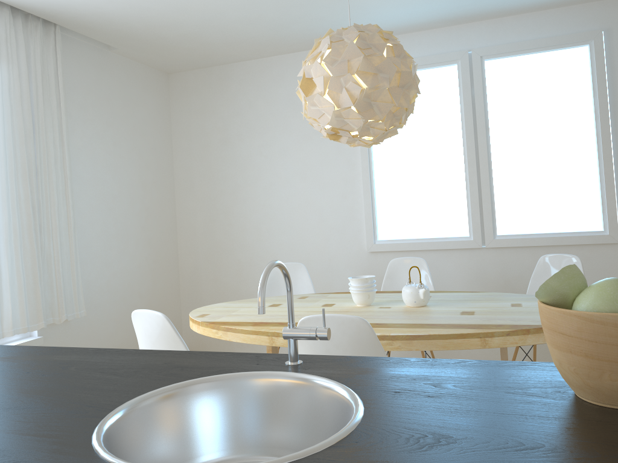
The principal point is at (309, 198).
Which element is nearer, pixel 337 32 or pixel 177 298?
pixel 337 32

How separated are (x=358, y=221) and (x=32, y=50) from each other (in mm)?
2767

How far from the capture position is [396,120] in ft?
8.80

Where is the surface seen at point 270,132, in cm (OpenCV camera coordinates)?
(-35, -59, 487)

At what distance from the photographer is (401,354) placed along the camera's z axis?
14.6 ft

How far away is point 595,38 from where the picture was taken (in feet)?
12.9

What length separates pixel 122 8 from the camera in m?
3.58

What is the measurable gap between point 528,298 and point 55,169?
3140 millimetres

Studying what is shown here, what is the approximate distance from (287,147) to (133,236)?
1.55m

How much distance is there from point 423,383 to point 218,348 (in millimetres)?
4389

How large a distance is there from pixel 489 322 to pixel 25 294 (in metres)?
2.76

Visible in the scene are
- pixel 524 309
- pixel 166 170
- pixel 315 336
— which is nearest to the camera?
pixel 315 336

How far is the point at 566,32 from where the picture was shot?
4057mm

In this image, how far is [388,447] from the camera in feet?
2.21

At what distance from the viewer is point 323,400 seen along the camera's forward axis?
0.93 meters

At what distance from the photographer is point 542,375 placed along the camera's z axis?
0.91 meters

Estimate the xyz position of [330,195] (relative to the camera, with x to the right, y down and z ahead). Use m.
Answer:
(0.19, -0.02, 4.67)

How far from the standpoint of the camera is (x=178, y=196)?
5.19 m

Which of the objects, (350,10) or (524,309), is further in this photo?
(350,10)

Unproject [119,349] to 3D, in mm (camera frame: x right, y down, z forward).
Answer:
(-460, 368, 1295)

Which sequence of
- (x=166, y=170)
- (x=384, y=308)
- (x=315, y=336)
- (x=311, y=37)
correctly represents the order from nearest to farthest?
(x=315, y=336), (x=384, y=308), (x=311, y=37), (x=166, y=170)

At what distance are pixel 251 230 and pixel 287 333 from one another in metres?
3.88

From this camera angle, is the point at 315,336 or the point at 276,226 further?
the point at 276,226
